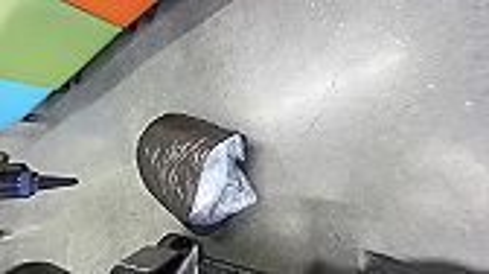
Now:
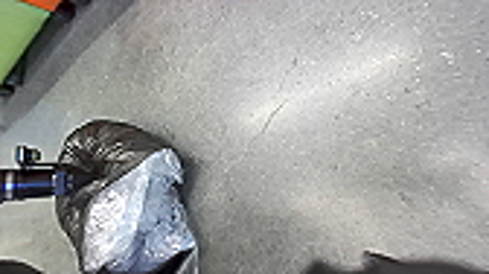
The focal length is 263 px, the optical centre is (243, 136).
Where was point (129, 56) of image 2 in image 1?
[193, 68]
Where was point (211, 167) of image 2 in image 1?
[269, 153]
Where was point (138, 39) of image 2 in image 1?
[202, 55]
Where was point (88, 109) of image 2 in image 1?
[153, 107]
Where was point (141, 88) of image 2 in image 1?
[205, 94]
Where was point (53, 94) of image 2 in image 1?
[115, 93]
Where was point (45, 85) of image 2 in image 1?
[105, 86]
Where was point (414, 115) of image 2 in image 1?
[411, 121]
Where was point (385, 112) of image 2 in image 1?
[393, 119]
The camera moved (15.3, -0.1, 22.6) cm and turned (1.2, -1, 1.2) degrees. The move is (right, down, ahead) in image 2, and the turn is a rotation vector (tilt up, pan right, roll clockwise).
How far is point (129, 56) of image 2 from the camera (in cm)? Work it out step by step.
Match in image 1: (193, 68)
Lens distortion: small
Corrected for the turn = (193, 68) rotated by (-1.2, 1, -1.2) degrees = (197, 75)
Shift in x = 197 − 129 = 68 px
Pixels from centre = 197 − 243 = -46 px
Depth = (focal length × move right − pixels from centre × move ahead) / shift = (263 × 15.3 − (-46) × 22.6) / 68 = (4023.9 − (-1039.6)) / 68 = 5063.5 / 68 = 74.5 cm
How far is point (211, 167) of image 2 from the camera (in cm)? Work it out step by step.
Match in image 1: (269, 153)
Lens distortion: small
Corrected for the turn = (269, 153) rotated by (-1.2, 1, -1.2) degrees = (274, 158)
Shift in x = 274 − 211 = 63 px
Pixels from centre = 274 − 243 = 31 px
Depth = (focal length × move right − pixels from centre × move ahead) / shift = (263 × 15.3 − 31 × 22.6) / 63 = (4023.9 − 700.6) / 63 = 3323.3 / 63 = 52.8 cm
